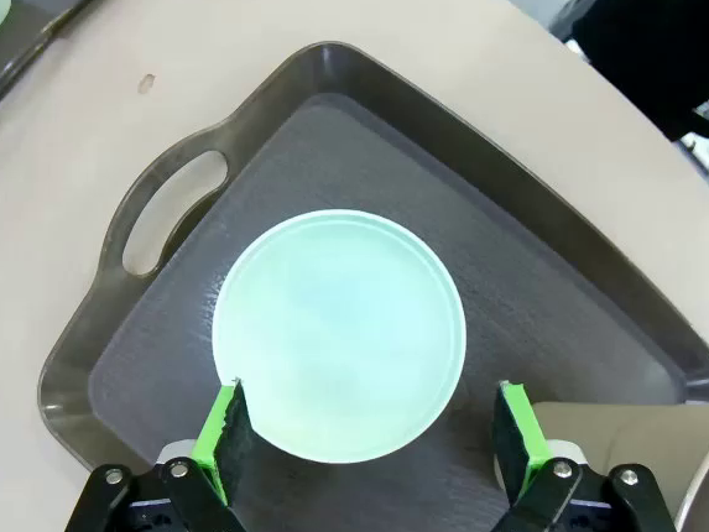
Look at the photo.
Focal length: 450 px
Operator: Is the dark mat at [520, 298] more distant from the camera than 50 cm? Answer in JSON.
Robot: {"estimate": false}
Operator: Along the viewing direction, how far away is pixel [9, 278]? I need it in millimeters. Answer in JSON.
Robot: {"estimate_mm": 231}
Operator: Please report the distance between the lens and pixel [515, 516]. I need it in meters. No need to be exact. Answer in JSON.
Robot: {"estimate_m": 0.07}
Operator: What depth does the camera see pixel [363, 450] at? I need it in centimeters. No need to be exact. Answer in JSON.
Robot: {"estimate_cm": 18}
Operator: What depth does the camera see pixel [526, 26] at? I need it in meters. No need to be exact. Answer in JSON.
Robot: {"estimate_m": 0.31}
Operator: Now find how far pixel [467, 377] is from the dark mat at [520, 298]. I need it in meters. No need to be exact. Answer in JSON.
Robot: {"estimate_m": 0.06}
